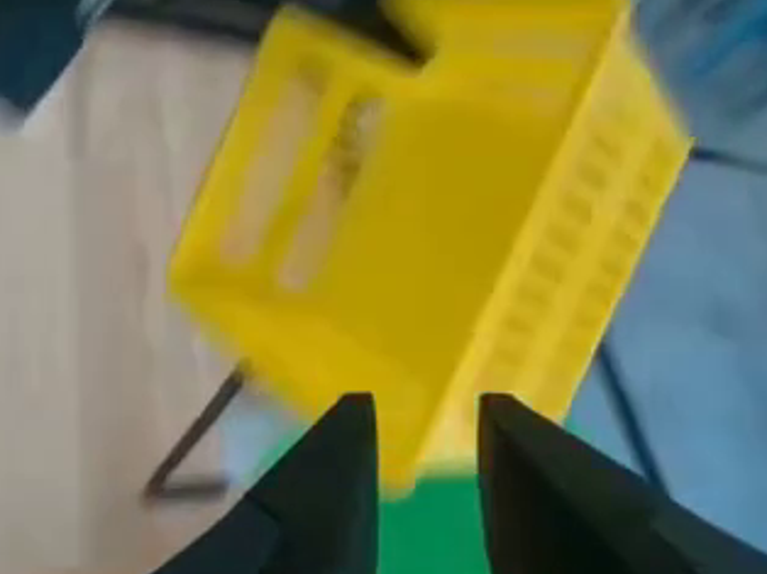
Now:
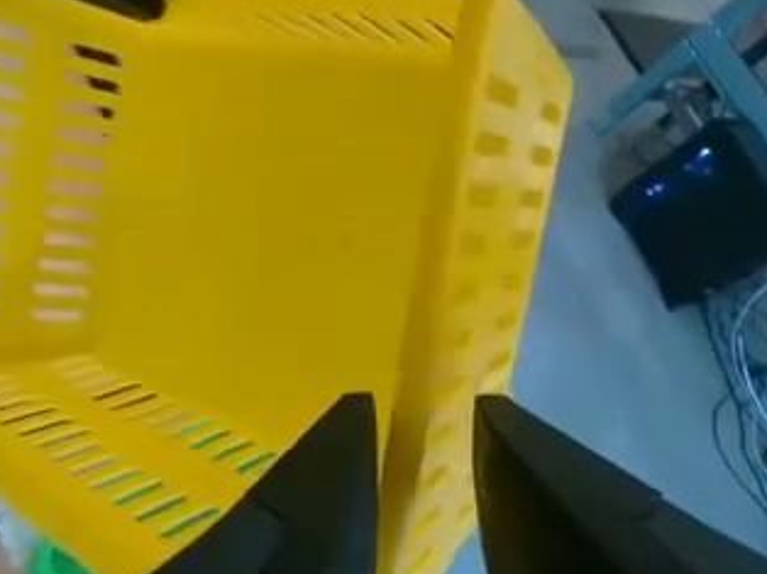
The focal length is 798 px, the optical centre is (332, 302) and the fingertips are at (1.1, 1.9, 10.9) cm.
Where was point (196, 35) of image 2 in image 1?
[433, 92]
